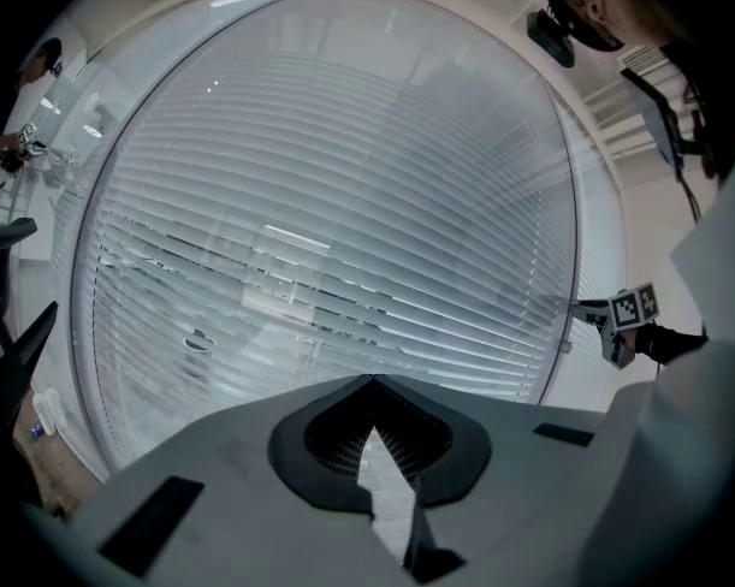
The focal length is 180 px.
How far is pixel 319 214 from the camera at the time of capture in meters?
0.21

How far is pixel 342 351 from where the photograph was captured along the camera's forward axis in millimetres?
226

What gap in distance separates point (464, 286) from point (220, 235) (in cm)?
34.4

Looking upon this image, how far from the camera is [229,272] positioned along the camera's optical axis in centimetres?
19.0

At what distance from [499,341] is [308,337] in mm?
318

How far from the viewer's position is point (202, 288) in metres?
0.18

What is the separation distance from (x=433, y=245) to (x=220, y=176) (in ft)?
1.00

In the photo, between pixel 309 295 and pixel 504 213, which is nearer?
pixel 309 295

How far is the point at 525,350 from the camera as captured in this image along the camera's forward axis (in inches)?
11.69

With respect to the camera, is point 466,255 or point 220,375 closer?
point 220,375

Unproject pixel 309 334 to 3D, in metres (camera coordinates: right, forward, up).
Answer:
(-0.071, 0.216, -0.052)

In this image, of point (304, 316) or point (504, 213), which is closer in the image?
point (304, 316)

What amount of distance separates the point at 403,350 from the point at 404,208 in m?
0.20

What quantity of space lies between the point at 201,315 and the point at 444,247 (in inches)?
13.33

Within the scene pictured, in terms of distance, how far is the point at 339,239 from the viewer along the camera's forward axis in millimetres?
216

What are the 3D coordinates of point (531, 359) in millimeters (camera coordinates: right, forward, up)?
(354, 304, -146)

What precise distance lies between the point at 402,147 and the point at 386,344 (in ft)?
0.94

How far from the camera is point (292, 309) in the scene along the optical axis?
0.21 metres

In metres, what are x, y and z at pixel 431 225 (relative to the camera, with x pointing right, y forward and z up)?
(0.090, 0.238, 0.096)

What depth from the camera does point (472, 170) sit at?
0.24 meters

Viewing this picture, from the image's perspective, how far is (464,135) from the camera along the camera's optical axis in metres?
0.23
